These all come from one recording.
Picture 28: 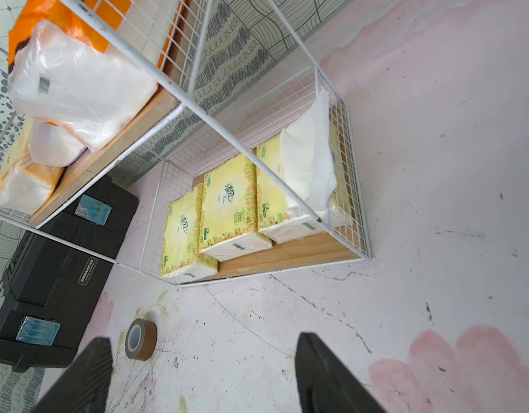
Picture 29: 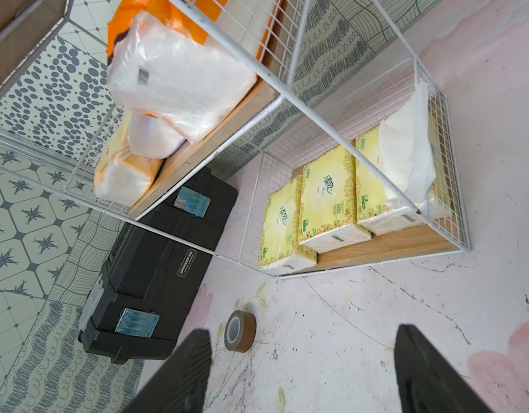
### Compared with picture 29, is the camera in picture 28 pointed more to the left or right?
right

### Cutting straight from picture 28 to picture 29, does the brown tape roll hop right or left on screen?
right

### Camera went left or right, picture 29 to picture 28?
right

